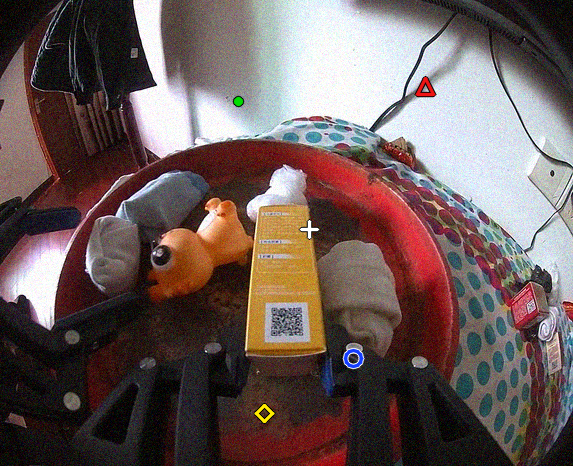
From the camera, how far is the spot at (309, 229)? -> 11.7 cm
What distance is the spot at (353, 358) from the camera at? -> 7.0 cm
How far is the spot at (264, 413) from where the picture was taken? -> 10.7 cm
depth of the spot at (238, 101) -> 52.0 cm
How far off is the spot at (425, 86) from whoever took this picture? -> 22.6 cm
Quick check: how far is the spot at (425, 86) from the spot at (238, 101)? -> 49.0 cm
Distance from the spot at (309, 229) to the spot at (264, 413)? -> 11.5 cm
